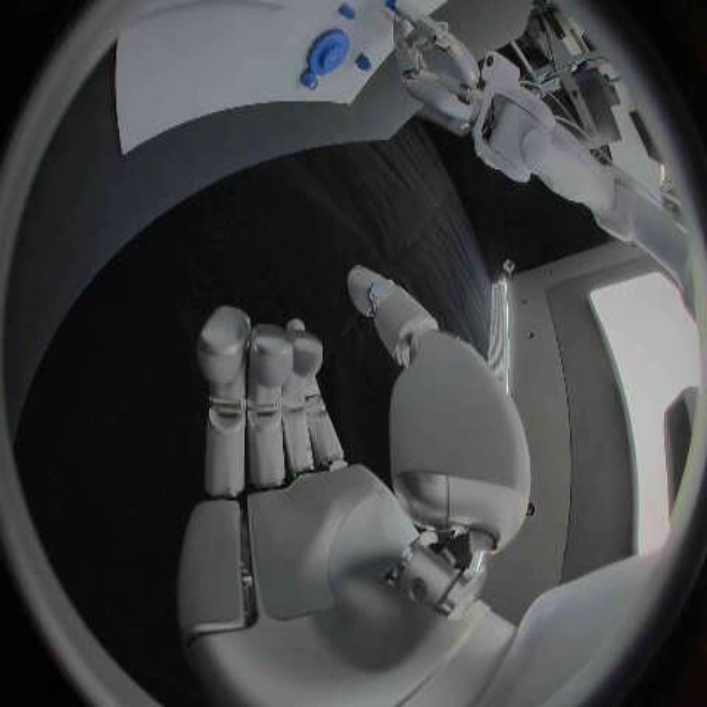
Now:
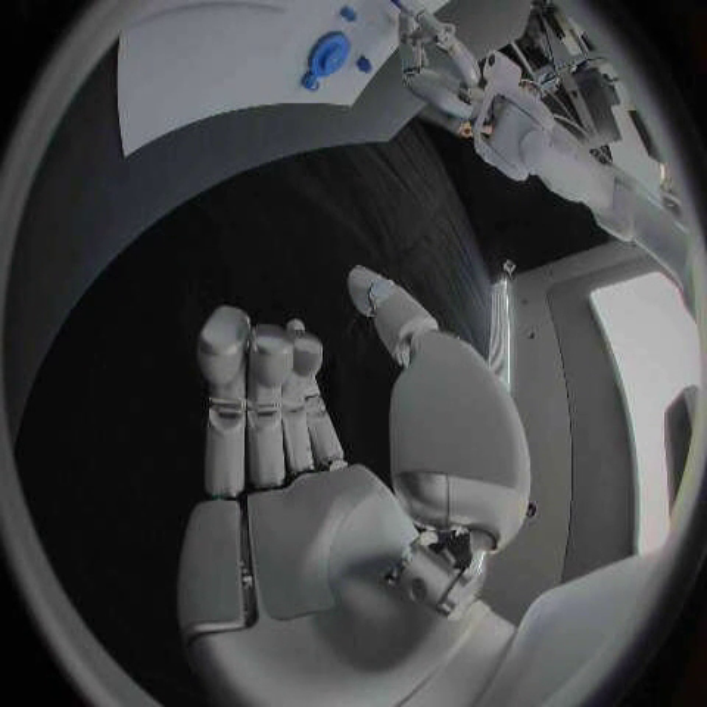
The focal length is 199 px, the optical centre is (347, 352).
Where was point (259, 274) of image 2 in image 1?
[259, 274]
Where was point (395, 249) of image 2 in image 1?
[395, 249]
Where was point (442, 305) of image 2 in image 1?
[442, 305]
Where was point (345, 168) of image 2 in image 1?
[345, 167]
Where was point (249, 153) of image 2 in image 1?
[249, 152]
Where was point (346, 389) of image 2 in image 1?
[346, 389]
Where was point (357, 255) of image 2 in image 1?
[356, 255]
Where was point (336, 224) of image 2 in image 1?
[336, 223]
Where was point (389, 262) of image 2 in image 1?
[389, 262]
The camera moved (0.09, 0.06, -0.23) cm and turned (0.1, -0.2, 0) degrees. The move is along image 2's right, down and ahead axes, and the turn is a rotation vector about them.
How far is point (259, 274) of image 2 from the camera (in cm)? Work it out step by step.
Same point in image 1: (259, 274)
Lens distortion: too large to triangulate
Depth ≈ 54.1 cm
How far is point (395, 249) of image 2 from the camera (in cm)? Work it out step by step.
Same point in image 1: (395, 249)
Lens distortion: too large to triangulate
Depth ≈ 100.4 cm
